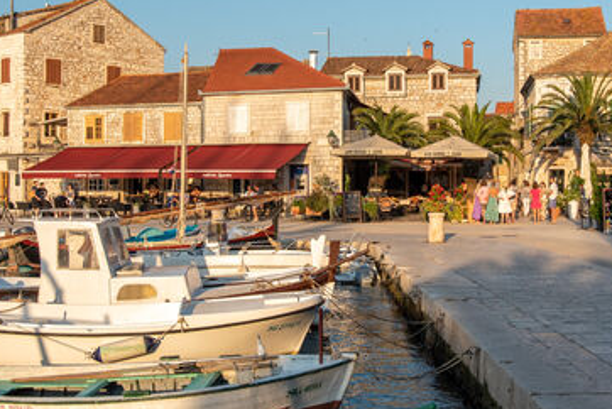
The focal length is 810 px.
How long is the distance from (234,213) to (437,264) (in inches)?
697

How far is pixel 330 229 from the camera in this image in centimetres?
2707

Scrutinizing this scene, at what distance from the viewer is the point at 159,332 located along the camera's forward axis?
9771mm

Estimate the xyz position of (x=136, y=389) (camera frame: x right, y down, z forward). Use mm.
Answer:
(-1876, 2041, 9139)

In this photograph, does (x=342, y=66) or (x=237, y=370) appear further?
(x=342, y=66)

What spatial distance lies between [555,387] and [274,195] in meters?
15.6

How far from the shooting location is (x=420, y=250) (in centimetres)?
1971

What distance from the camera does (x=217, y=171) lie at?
3348cm

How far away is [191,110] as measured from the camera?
1521 inches

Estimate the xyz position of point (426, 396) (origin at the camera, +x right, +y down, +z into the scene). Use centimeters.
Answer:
(149, 235, 1004)

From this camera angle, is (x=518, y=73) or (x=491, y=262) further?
(x=518, y=73)

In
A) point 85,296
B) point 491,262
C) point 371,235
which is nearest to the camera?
point 85,296

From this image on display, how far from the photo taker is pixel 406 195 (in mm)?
39708

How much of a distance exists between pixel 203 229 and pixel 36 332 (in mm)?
14903

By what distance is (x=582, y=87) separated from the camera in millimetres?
32298

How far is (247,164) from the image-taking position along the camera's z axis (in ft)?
110

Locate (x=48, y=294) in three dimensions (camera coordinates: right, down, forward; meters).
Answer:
(-3.38, 1.18, 10.82)

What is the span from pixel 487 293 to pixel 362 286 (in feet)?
21.8

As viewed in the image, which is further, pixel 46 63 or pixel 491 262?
pixel 46 63

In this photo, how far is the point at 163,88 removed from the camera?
39.8 meters

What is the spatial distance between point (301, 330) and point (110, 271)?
2.61m

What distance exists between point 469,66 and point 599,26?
7987mm

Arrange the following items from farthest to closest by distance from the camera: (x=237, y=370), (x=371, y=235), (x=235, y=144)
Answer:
(x=235, y=144) → (x=371, y=235) → (x=237, y=370)
